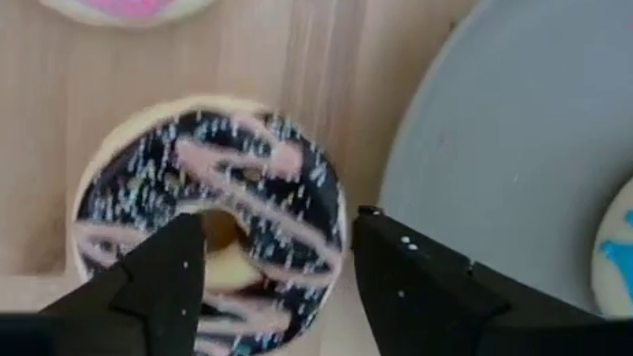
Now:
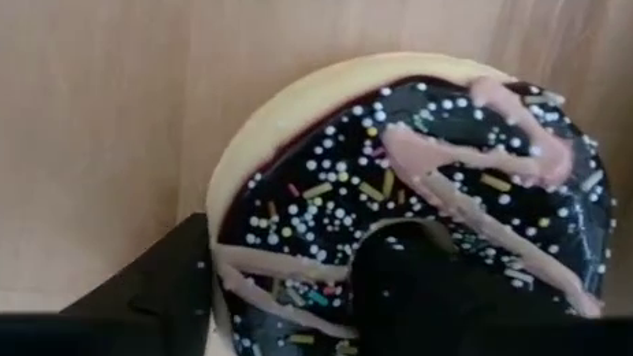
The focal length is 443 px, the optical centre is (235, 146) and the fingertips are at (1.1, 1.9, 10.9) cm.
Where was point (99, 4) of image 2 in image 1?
[2, 68]
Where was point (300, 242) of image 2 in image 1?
[127, 218]
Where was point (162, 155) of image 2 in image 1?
[51, 172]
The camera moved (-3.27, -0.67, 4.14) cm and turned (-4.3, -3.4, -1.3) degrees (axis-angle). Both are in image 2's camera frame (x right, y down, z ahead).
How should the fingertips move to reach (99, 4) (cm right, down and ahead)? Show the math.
In image 1: (2, 68)
Lens distortion: small
Corrected for the turn = (2, 68) rotated by (4.3, 3.4, 1.3) degrees = (33, 31)
Parallax in x = 33 - 99 = -66 px
Pixels from centre = 33 - 235 = -202 px
Depth = (focal length * move right - pixels from centre * move ahead) / parallax = (443 * (-3.27) - (-202) * 4.14) / (-66) = (-1448.61 - (-836.28)) / (-66) = -612.33 / (-66) = 9.3 cm
Right of the camera = (x - centre x) * depth / focal length = (99 - 235) * 9.3 / 443 = -2.9 cm
Down from the camera = (y - centre y) * depth / focal length = (4 - 146) * 9.3 / 443 = -3.0 cm
From the fingertips = (right, down, depth) - fingertips = (-2.9, -3.0, 9.3) - (1.1, 1.9, 10.9) = (-4.0, -4.9, -1.6) cm
Between the fingers? no
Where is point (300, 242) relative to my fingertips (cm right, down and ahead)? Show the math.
In image 1: (127, 218)
Lens distortion: small
Corrected for the turn = (127, 218) rotated by (4.3, 3.4, 1.3) degrees = (154, 181)
Parallax in x = 154 - 300 = -146 px
Pixels from centre = 154 - 235 = -81 px
Depth = (focal length * move right - pixels from centre * move ahead) / parallax = (443 * (-3.27) - (-81) * 4.14) / (-146) = (-1448.61 - (-335.34)) / (-146) = -1113.27 / (-146) = 7.6 cm
Right of the camera = (x - centre x) * depth / focal length = (300 - 235) * 7.6 / 443 = 1.1 cm
Down from the camera = (y - centre y) * depth / focal length = (242 - 146) * 7.6 / 443 = 1.6 cm
From the fingertips = (right, down, depth) - fingertips = (1.1, 1.6, 7.6) - (1.1, 1.9, 10.9) = (0.0, -0.3, -3.3) cm
Between the fingers? maybe
